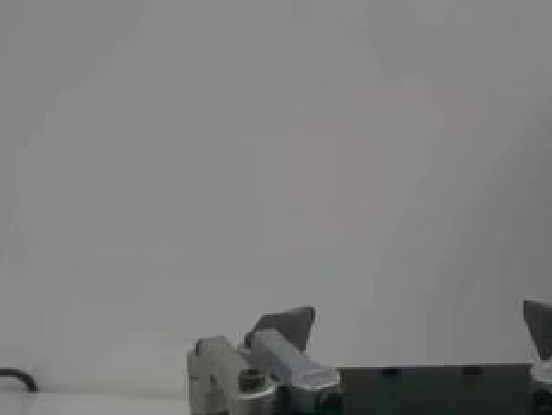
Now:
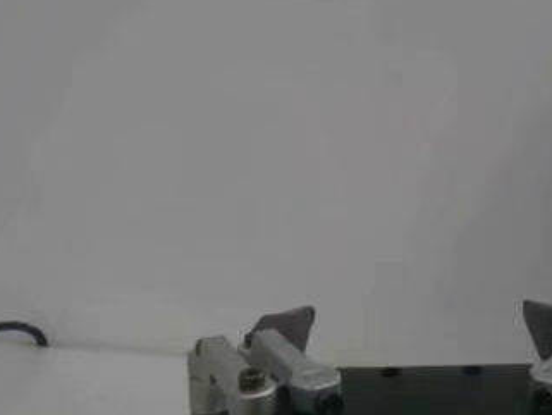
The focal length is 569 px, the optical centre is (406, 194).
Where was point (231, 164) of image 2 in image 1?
[216, 211]
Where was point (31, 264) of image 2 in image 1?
[23, 311]
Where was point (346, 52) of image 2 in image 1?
[325, 103]
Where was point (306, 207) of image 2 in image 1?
[289, 250]
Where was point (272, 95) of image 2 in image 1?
[255, 145]
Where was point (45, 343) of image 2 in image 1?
[35, 388]
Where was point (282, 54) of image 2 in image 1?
[264, 106]
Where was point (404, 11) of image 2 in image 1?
[379, 63]
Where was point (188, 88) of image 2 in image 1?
[175, 140]
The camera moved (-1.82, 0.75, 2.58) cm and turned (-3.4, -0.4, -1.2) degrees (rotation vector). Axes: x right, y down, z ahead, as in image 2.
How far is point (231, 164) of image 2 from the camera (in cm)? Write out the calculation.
In image 1: (216, 211)
Lens distortion: small
Corrected for the turn = (216, 211) rotated by (3.4, 0.4, 1.2) degrees = (220, 173)
Parallax in x = 220 − 231 = -11 px
Pixels from centre = 220 − 406 = -186 px
Depth = (focal length × move right − pixels from centre × move ahead) ÷ parallax = (569 × (-1.82) − (-186) × 2.58) ÷ (-11) = (-1035.58 − (-479.88)) ÷ (-11) = -555.7 ÷ (-11) = 50.5 cm
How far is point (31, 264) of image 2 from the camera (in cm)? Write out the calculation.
In image 1: (23, 311)
Lens distortion: small
Corrected for the turn = (23, 311) rotated by (3.4, 0.4, 1.2) degrees = (31, 268)
Parallax in y = 268 − 264 = 4 px, too small to triangulate
Depth by eye ≈ 49.3 cm
